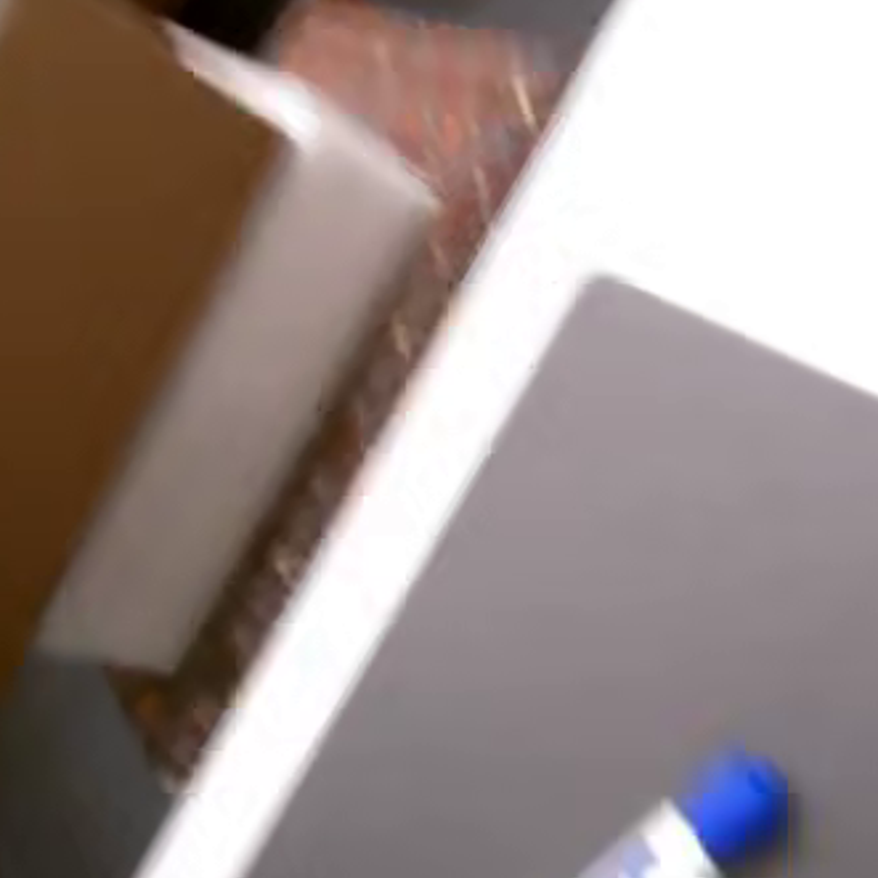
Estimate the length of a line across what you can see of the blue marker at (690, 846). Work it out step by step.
True size ≈ 2.5 cm
Edge pixels: (659, 810), (718, 877)
Size in pixels = sqrt((718 - 659)^2 + (877 - 810)^2) = 89 px
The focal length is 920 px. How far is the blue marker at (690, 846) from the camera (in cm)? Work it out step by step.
Depth = focal length * true size / size in pixels = 920 * 2.5 / 89 = 25.8 cm
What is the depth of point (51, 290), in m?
0.619
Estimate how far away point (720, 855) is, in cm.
25.2
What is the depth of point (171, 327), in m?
0.689
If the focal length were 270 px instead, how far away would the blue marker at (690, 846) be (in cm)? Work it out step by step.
Depth = focal length * true size / size in pixels = 270 * 2.5 / 89 = 7.6 cm
